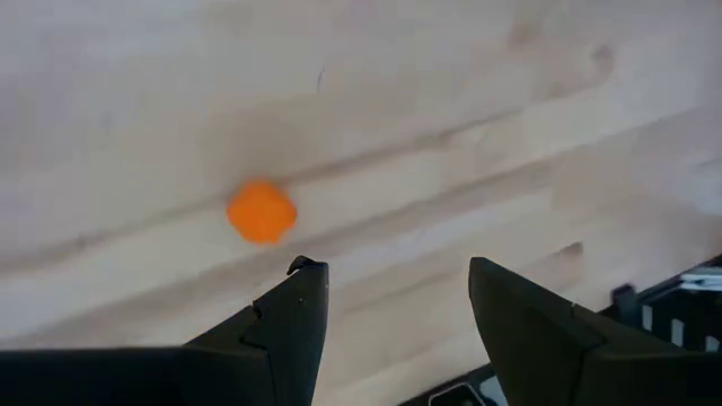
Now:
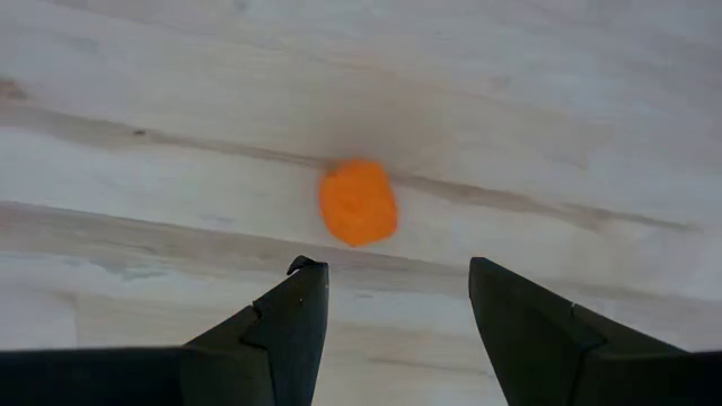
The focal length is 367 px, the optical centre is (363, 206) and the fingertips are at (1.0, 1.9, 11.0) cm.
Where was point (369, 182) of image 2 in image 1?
[264, 195]
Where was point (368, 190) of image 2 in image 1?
[265, 200]
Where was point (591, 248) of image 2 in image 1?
[449, 161]
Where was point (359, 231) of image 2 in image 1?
[269, 231]
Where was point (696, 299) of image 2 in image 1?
[537, 160]
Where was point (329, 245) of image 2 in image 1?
[261, 249]
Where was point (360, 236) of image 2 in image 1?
[271, 233]
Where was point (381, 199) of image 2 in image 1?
[277, 201]
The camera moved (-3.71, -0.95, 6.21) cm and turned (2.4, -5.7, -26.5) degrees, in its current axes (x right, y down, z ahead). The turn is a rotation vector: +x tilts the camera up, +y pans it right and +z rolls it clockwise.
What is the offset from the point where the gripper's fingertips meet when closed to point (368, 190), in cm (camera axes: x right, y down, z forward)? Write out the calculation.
Match in image 1: (265, 200)
Lens distortion: small
Without the rotation = (265, 200) rotated by (-2.4, 5.7, 26.5) degrees = (311, 181)
Shift in x = 311 - 368 = -57 px
Pixels from centre = 311 - 363 = -52 px
Depth = (focal length · move right - pixels from centre · move ahead) / shift = (367 · (-3.71) - (-52) · 6.21) / (-57) = (-1361.57 - (-322.92)) / (-57) = -1038.65 / (-57) = 18.2 cm
Right of the camera = (x - centre x) · depth / focal length = (368 - 363) · 18.2 / 367 = 0.2 cm
Down from the camera = (y - centre y) · depth / focal length = (190 - 206) · 18.2 / 367 = -0.8 cm
From the fingertips = (right, down, depth) - fingertips = (0.2, -0.8, 18.2) - (1.0, 1.9, 11.0) = (-0.8, -2.7, 7.2) cm
If I closed now, would that point be between the fingertips? no
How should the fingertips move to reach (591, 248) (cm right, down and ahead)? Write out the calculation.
Match in image 1: (449, 161)
Lens distortion: small
Without the rotation = (449, 161) rotated by (-2.4, 5.7, 26.5) degrees = (495, 228)
Shift in x = 495 - 591 = -96 px
Pixels from centre = 495 - 363 = 132 px
Depth = (focal length · move right - pixels from centre · move ahead) / shift = (367 · (-3.71) - 132 · 6.21) / (-96) = (-1361.57 - 819.72) / (-96) = -2181.29 / (-96) = 22.7 cm
Right of the camera ≈ 14.3 cm
Down from the camera ≈ 2.6 cm
From the fingertips = (right, down, depth) - fingertips = (14.3, 2.6, 22.7) - (1.0, 1.9, 11.0) = (13.3, 0.7, 11.7) cm
If I closed now, would that point be between the fingertips? no
